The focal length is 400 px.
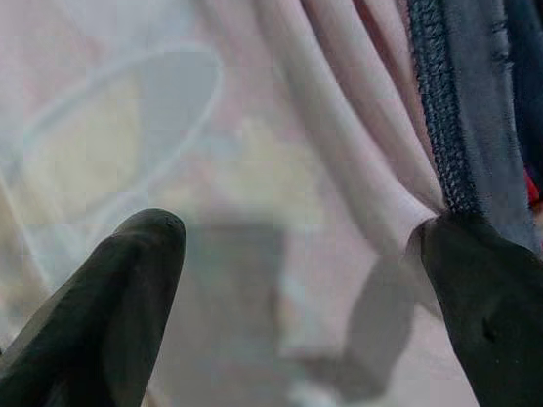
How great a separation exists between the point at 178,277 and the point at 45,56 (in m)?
0.084

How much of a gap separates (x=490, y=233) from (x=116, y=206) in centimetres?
11.1

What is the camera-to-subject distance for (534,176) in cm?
10.0

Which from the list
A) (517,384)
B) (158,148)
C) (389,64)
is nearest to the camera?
(517,384)

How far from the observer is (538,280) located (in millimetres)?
65

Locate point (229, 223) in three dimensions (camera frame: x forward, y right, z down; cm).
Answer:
(12.9, -1.4, 0.6)

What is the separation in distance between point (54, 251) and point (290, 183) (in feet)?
0.290

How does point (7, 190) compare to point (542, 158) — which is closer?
point (542, 158)

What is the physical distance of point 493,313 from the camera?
0.070m

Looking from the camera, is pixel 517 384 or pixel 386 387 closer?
pixel 517 384

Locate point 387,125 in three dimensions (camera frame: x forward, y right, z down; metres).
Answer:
(0.095, 0.028, -0.019)

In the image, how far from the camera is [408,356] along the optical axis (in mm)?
132

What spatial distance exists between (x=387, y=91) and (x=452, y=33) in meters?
0.018

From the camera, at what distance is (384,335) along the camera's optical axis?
0.133m

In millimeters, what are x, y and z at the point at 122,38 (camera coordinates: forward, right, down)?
(121, -45, -50)

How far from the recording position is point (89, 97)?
126 mm

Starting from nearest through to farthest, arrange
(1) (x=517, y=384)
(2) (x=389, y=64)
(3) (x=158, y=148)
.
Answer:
(1) (x=517, y=384) → (2) (x=389, y=64) → (3) (x=158, y=148)

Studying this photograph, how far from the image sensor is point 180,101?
12.1 cm

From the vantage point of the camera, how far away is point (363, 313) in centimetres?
13.2

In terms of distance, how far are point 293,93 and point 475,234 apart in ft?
0.187

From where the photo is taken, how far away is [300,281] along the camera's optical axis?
133mm

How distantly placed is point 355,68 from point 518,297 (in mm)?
60
